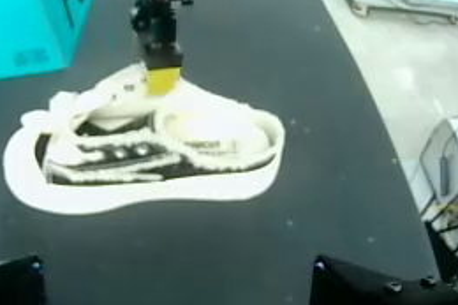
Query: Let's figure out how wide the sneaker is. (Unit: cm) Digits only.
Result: 12.3
